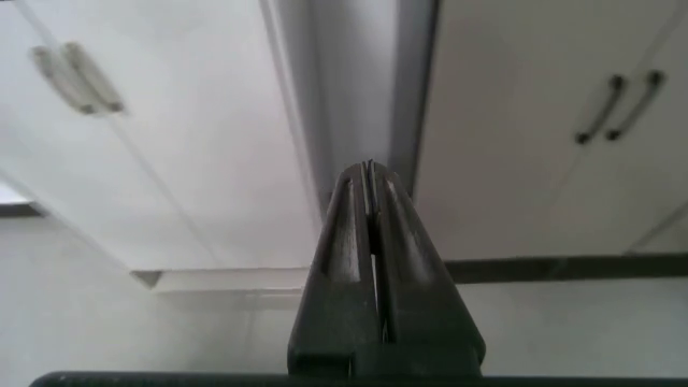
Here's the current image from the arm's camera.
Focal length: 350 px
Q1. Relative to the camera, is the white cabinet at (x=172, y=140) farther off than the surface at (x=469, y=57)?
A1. yes

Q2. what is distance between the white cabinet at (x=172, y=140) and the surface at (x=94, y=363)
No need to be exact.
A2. 704 millimetres

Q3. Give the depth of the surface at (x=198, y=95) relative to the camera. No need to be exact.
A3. 534 millimetres

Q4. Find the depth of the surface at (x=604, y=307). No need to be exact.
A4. 976 millimetres

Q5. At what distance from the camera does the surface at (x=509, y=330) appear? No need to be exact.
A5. 953 millimetres

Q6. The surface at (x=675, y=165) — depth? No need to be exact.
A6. 771 millimetres

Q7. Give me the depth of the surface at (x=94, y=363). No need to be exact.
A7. 915 millimetres

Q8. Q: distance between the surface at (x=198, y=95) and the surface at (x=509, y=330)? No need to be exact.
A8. 951 millimetres

